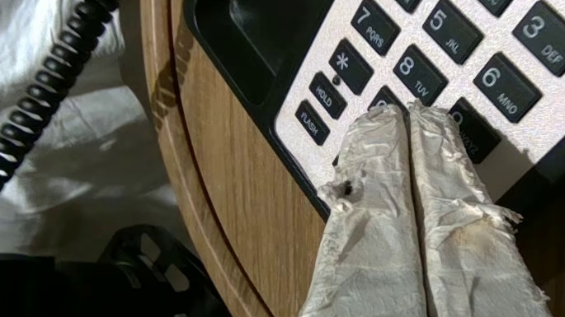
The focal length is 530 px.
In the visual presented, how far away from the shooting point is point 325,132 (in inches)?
6.59

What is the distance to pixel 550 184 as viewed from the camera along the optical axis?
0.114m

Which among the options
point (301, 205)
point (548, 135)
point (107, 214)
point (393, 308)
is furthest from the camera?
point (107, 214)

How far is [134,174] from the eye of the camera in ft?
1.829

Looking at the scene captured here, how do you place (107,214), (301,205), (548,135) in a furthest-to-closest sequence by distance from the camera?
1. (107,214)
2. (301,205)
3. (548,135)

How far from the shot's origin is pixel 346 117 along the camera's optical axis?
0.160 meters

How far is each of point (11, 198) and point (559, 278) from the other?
19.75 inches

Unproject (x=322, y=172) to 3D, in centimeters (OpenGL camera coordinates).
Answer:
(1.4, -0.5, -17.4)

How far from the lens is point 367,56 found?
0.149m

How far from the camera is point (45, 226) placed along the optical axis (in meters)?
0.553

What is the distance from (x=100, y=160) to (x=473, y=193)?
1.584ft

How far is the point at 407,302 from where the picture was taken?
0.078m

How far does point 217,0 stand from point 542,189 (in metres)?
0.174

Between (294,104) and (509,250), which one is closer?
(509,250)

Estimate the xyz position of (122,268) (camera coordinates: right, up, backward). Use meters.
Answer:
(-0.146, -0.102, -0.516)

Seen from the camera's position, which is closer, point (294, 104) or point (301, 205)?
point (294, 104)

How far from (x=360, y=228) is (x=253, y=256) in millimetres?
174

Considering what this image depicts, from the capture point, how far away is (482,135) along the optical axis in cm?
12.4

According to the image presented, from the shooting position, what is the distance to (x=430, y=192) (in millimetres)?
97

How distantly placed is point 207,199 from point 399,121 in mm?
184

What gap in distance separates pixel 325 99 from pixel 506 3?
6.5 cm

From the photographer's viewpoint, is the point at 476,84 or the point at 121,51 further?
the point at 121,51

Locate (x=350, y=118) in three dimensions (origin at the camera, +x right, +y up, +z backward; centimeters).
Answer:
(2.1, 1.2, -15.9)
